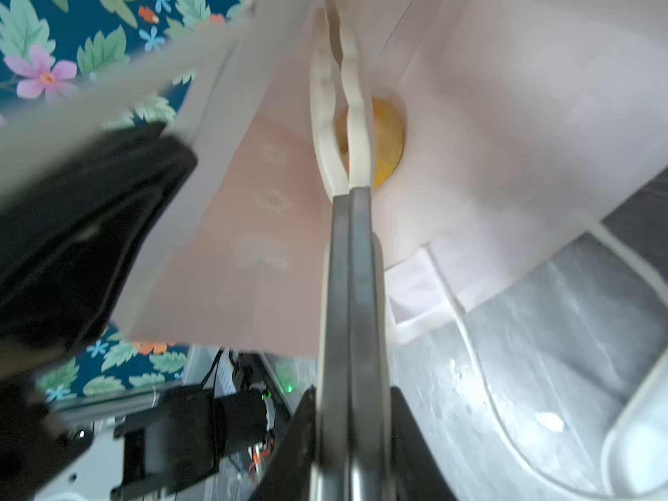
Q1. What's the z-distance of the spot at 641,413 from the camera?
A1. Estimated at 13.3cm.

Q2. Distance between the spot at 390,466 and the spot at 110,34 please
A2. Looks like 55.9cm.

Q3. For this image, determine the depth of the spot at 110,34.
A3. Close to 39.4cm.

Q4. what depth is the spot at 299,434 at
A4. About 7.2cm from the camera.

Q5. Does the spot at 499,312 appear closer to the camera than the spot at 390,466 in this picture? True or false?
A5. false

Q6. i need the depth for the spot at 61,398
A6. Maybe 56.3cm.

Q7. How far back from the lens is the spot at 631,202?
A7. Its depth is about 14.3cm.

